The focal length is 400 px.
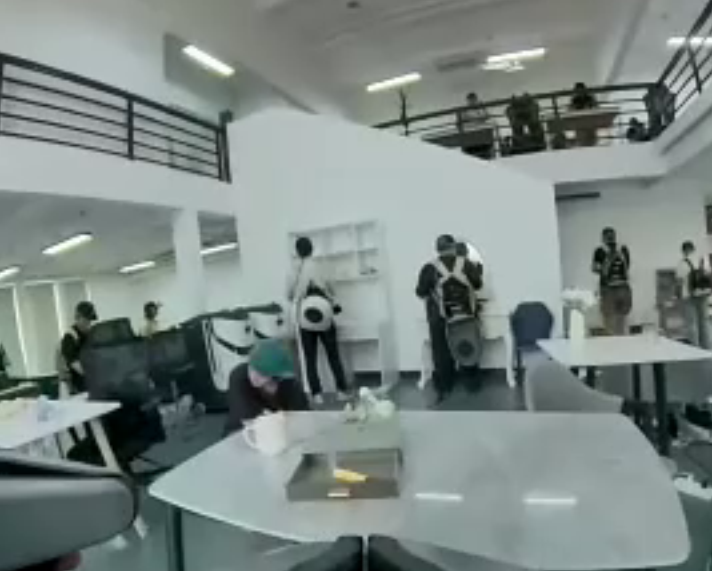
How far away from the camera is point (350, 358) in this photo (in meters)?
4.799

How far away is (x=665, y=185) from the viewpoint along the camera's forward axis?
5647mm

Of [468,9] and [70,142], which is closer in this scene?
[70,142]

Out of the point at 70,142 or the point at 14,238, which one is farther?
the point at 14,238

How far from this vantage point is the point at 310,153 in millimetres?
4974

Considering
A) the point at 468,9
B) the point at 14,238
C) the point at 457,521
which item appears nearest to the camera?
the point at 457,521

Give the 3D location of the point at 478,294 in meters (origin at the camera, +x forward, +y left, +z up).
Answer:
(4.023, -1.255, -0.082)

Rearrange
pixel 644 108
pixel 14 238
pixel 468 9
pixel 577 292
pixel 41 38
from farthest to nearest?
pixel 468 9
pixel 644 108
pixel 14 238
pixel 41 38
pixel 577 292

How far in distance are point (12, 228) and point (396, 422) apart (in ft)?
18.160

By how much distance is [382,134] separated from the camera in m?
4.702

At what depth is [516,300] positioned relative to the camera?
166.44 inches

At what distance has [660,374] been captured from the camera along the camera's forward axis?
5.161 ft

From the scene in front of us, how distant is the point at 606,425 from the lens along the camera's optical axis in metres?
0.921

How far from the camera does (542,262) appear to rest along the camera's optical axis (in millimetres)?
4156

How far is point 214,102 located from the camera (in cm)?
659.2

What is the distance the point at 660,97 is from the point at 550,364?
245.29 inches

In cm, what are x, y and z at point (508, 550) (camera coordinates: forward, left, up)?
(51.9, -23.8, -40.7)

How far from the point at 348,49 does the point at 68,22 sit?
548.0cm

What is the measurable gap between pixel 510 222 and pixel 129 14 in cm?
525.0

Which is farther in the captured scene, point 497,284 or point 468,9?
point 468,9

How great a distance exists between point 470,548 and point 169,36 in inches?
283.51

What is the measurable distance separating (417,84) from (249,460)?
9273mm

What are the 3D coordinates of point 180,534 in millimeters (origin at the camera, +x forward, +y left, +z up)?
(913, 484, -662)
